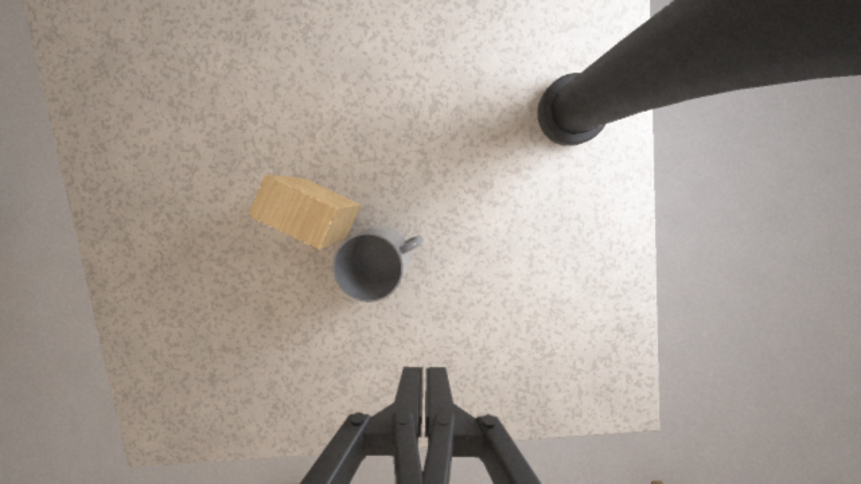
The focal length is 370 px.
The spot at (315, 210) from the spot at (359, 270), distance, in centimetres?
14.6
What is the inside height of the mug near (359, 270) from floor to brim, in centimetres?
8.6
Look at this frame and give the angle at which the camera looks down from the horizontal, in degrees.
82
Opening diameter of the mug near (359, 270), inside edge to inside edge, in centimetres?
7.9
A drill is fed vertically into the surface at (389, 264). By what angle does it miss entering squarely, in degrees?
0
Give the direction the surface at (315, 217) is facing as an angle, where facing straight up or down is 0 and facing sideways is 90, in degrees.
0
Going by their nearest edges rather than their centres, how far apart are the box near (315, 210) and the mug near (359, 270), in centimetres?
1.3
